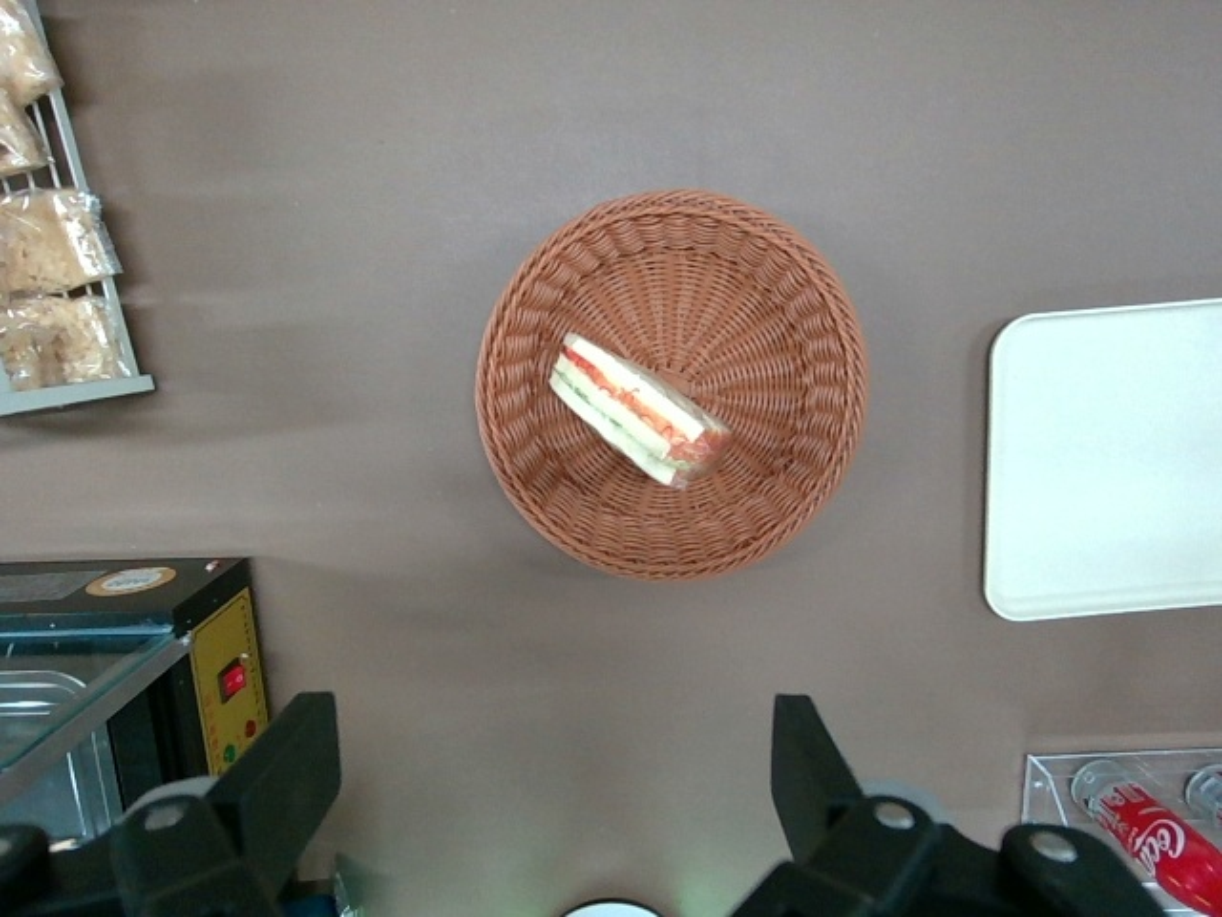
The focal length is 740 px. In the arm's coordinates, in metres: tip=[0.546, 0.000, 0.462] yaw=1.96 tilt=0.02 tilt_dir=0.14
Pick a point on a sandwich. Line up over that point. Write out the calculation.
Sandwich: at (636, 413)
Spot straight below the gripper: (601, 428)
Gap right in the picture ≈ 0.027 m
Gap up in the picture ≈ 0.024 m
Picture right, in the arm's axes = (cos(yaw), sin(yaw)) = (cos(1.96), sin(1.96)) = (-0.379, 0.925)
Picture up, in the arm's axes = (-sin(yaw), cos(yaw)) = (-0.925, -0.379)
Move = gap right × picture right + gap up × picture up = 0.027 × (-0.379, 0.925) + 0.024 × (-0.925, -0.379) = (-0.032, 0.016) m
New position = tip + move = (0.546, 0.000) + (-0.032, 0.016) = (0.514, 0.016) m
Length of the move = √((-0.032)² + 0.016²) = 0.036 m
Lined up before the move (within 0.02 m)? 0.036 ≥ 0.02, so no
